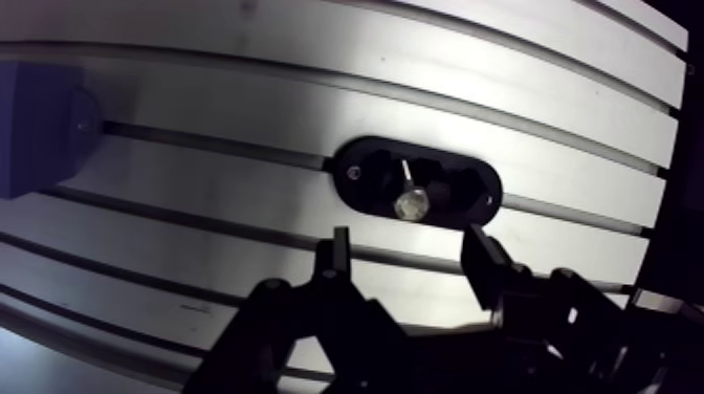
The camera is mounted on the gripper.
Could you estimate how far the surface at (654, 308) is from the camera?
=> About 263 mm.
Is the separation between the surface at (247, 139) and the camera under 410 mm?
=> Yes.
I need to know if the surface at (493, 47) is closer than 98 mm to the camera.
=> No.
